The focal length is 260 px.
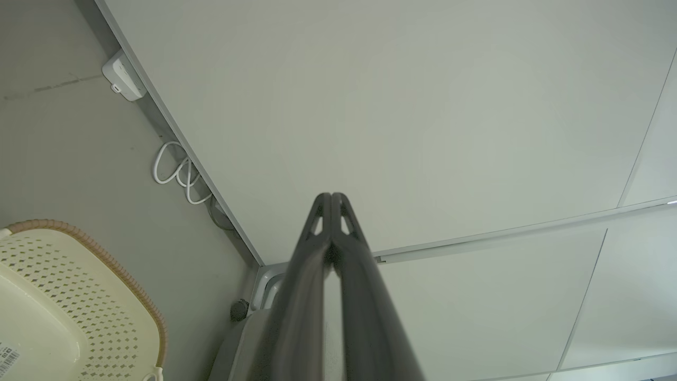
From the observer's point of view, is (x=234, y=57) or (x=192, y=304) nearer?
(x=234, y=57)

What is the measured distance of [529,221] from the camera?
2.594 ft

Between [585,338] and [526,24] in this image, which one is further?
[585,338]

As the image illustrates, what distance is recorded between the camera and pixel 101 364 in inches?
15.12

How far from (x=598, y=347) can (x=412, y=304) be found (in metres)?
1.09

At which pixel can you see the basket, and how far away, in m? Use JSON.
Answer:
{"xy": [68, 297], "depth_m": 0.370}

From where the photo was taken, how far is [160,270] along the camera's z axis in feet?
1.95

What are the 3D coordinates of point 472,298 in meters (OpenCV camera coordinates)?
(0.533, 0.456, 1.010)

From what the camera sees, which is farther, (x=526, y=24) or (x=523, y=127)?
(x=523, y=127)

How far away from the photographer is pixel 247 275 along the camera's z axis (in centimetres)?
94.1

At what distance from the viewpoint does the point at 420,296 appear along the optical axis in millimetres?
1012

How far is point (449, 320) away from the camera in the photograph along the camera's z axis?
1.10 metres

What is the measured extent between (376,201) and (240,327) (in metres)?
0.51

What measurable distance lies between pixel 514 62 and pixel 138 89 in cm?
85.5

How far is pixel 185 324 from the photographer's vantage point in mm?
631

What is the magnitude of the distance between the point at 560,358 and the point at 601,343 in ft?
0.68

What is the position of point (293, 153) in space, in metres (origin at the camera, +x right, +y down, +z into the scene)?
(-0.115, -0.076, 0.676)

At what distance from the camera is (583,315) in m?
1.05
